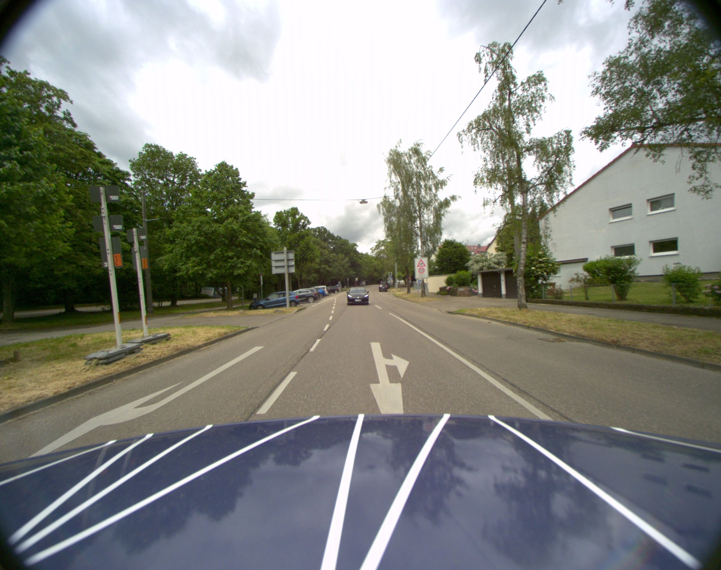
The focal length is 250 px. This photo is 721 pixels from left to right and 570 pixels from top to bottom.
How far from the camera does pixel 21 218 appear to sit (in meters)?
5.16

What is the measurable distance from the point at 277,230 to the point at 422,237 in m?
21.4

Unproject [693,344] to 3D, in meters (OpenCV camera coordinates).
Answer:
(6.75, 1.14, 5.15)

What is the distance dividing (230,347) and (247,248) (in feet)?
49.8

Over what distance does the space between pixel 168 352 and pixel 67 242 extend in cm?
392

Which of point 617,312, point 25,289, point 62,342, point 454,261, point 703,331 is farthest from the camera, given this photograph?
point 454,261

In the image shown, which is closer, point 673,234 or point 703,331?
point 703,331

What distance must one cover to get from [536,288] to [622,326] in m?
8.71

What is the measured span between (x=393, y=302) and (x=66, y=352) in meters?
19.9

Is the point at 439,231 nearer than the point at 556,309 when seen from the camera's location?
No

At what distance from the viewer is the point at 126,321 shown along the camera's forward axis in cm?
1572

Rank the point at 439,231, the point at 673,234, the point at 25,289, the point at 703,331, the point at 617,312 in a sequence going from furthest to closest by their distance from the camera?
1. the point at 439,231
2. the point at 673,234
3. the point at 25,289
4. the point at 617,312
5. the point at 703,331

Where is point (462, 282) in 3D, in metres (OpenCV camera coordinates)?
(10.54, -0.61, 26.51)

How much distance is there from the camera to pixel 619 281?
10.9m

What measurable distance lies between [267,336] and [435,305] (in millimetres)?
13787

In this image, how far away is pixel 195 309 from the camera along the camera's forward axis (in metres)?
22.8

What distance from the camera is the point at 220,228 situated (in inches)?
682

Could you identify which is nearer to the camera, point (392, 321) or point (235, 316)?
point (392, 321)

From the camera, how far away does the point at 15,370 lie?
18.2 ft

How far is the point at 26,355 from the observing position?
6.82 m

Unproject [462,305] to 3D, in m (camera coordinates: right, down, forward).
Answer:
(7.11, 1.23, 17.88)

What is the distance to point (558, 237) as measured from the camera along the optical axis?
21547 millimetres

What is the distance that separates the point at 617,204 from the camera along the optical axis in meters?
18.1
